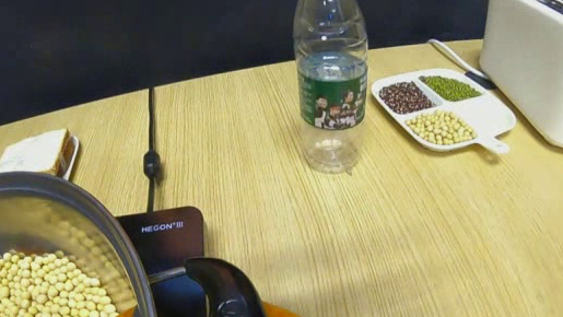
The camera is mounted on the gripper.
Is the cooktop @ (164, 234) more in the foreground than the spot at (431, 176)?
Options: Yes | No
Yes
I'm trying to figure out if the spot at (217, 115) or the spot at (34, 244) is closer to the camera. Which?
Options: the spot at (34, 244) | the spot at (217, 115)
the spot at (34, 244)
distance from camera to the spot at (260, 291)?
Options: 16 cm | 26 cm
26 cm
